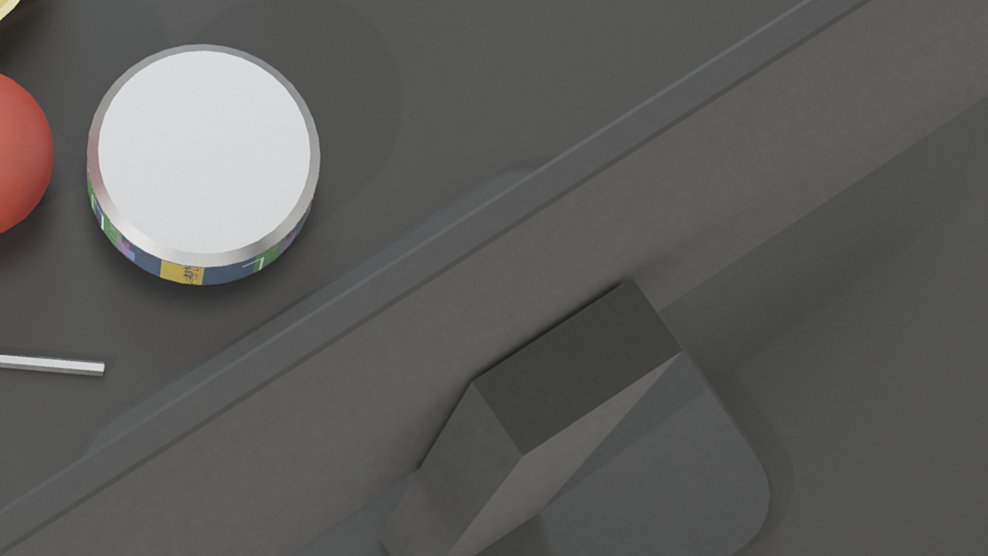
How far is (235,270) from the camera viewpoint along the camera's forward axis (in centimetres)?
107.8

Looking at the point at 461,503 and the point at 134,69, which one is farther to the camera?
the point at 134,69

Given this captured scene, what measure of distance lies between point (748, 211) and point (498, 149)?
0.262 metres

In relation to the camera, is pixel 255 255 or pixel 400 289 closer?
pixel 400 289

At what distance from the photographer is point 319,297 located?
109.0cm

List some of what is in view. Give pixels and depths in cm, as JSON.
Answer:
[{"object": "can", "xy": [202, 164], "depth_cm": 107.0}]

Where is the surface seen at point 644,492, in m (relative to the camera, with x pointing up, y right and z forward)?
(-0.079, 0.056, 1.088)

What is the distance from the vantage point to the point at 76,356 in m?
1.082

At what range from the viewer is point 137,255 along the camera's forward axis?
3.527 ft

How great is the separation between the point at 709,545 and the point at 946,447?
0.104 m

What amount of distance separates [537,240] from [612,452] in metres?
0.440

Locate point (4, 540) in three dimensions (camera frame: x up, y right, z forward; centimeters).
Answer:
(-5.3, -9.8, 58.9)

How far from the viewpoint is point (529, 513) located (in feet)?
3.465

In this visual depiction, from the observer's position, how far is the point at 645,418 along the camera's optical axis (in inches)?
43.11

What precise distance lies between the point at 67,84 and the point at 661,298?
0.280 m

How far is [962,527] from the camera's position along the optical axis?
1.112 m

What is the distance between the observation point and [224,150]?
1072mm

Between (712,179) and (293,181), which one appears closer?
(712,179)
